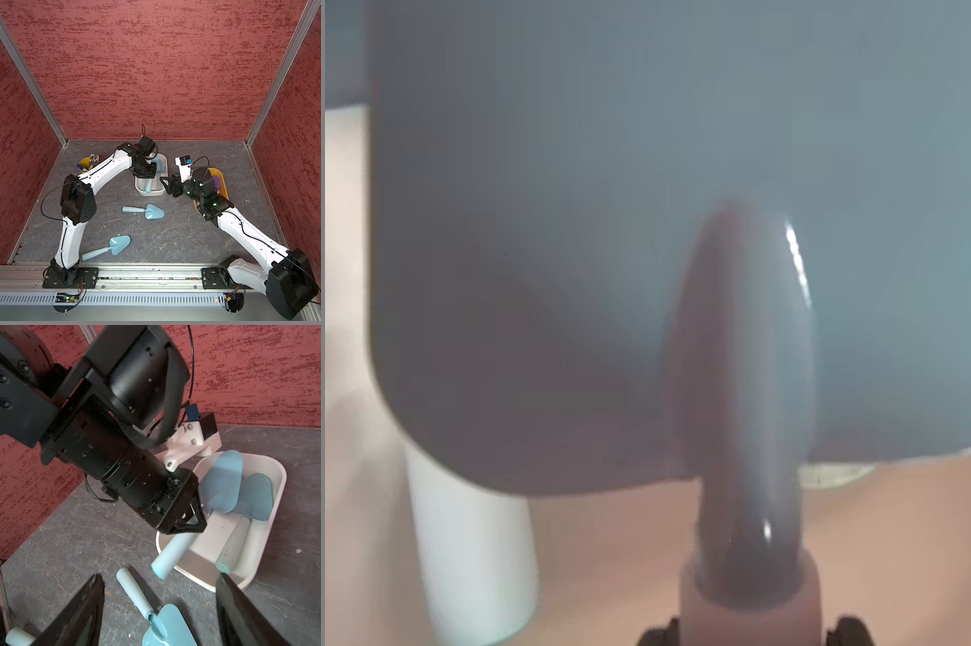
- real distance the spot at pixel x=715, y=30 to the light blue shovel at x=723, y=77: 0.5 centimeters
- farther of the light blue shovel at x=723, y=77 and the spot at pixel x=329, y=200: the spot at pixel x=329, y=200
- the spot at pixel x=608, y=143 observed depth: 7.7 centimeters
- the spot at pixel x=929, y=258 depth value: 7.4 centimeters
